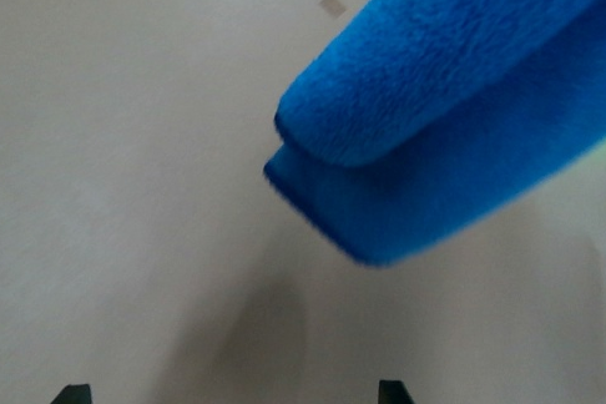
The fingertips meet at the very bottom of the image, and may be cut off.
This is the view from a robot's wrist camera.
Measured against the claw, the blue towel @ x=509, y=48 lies right.
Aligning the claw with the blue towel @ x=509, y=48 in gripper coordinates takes 9.5 cm to the right and 11.8 cm up.
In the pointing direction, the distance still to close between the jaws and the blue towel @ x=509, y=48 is 1.4 cm.
